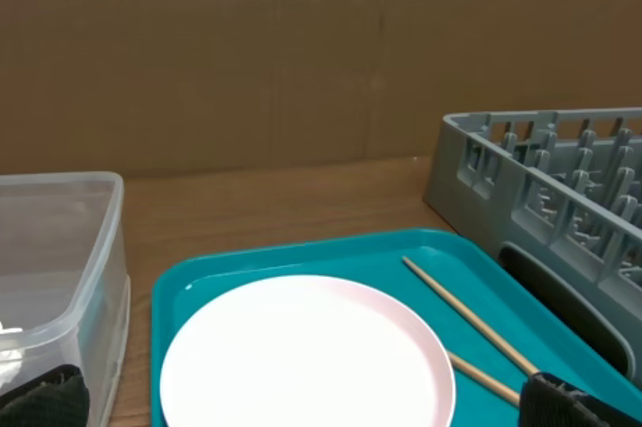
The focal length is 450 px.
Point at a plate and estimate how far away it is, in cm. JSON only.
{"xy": [309, 391], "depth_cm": 29.6}
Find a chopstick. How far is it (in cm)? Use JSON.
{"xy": [497, 341], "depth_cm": 34.2}
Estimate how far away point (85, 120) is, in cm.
54.1
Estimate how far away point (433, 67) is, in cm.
62.7
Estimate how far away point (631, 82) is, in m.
0.733
